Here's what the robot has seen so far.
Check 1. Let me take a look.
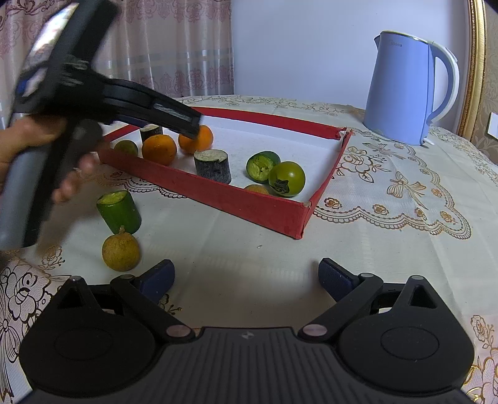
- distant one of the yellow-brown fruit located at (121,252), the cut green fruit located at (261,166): The cut green fruit
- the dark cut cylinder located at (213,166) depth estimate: 21.8 centimeters
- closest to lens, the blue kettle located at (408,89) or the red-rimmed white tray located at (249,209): The red-rimmed white tray
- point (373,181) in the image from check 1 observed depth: 25.1 centimeters
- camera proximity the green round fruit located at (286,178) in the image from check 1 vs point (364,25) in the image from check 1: The green round fruit located at (286,178) in the image from check 1
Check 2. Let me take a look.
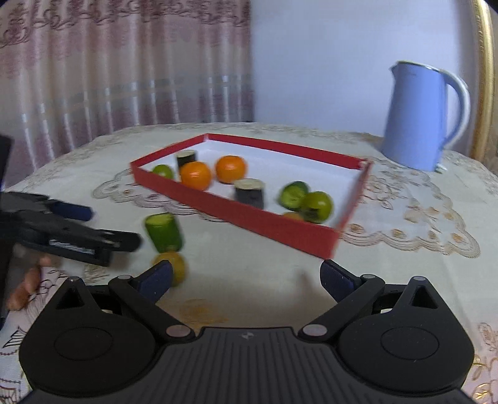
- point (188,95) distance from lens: 102.9 centimeters
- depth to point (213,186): 31.9 centimeters
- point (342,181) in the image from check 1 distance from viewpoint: 25.3 centimeters
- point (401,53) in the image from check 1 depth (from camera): 29.3 centimeters
